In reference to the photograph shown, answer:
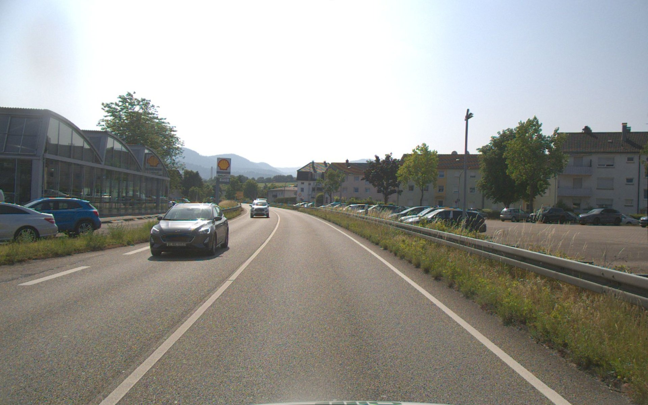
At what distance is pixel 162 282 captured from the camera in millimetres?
10761

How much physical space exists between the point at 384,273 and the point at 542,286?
15.5ft

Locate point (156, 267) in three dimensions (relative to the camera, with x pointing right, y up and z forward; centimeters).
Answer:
(-420, -159, 1322)

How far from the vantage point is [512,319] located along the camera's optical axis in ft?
23.1

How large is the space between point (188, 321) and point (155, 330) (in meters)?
0.61

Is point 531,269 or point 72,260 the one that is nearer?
point 531,269

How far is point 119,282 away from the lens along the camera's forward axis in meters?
10.8

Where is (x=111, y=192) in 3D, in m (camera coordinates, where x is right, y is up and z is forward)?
(-18.61, 0.54, 46.62)

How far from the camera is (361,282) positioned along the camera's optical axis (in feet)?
35.5

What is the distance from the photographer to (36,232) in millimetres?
18051

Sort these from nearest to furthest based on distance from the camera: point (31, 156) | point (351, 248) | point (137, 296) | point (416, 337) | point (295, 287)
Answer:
point (416, 337) < point (137, 296) < point (295, 287) < point (351, 248) < point (31, 156)

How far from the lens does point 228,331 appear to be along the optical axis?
6.64m

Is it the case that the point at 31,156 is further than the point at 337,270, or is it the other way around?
the point at 31,156

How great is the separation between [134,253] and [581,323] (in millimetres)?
14133

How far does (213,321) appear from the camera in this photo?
7214 millimetres

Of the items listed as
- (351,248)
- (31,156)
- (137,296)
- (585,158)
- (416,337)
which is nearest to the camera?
(416,337)

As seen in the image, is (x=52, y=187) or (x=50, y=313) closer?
(x=50, y=313)

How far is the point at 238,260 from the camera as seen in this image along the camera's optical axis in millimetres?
14744

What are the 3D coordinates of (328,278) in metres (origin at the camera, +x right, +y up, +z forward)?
(-0.01, -1.56, 11.31)

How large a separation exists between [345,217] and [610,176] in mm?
50620

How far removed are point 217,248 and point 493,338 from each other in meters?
11.5

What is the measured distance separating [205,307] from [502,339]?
4.28 metres

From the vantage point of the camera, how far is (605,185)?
73.0 m
